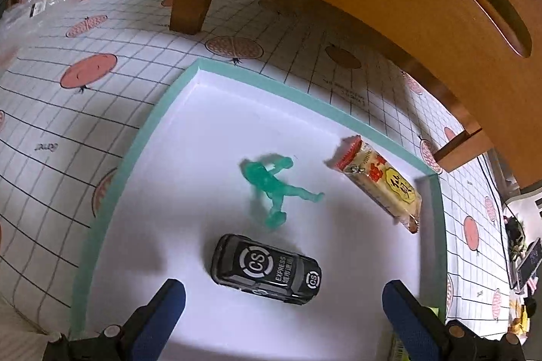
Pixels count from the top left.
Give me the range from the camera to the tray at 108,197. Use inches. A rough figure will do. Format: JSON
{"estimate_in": 5}
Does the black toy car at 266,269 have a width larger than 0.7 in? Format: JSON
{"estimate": true}
